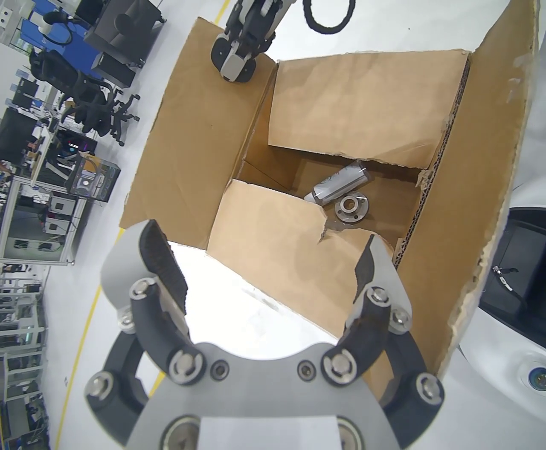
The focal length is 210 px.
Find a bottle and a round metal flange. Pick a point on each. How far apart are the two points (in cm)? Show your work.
Bottle: pixel (353, 175), depth ~ 32.7 cm
Round metal flange: pixel (351, 208), depth ~ 35.7 cm
Offset across the image ~ 5.1 cm
Depth offset = 35.7 - 32.7 = 3.0 cm
Total distance = sqrt(offset across the image**2 + depth offset**2) = sqrt(5.1**2 + 3.0**2) = 5.9 cm
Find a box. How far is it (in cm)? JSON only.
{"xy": [437, 124], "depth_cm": 19.0}
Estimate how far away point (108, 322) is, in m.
2.03
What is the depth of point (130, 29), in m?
2.49
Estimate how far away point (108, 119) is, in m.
2.46
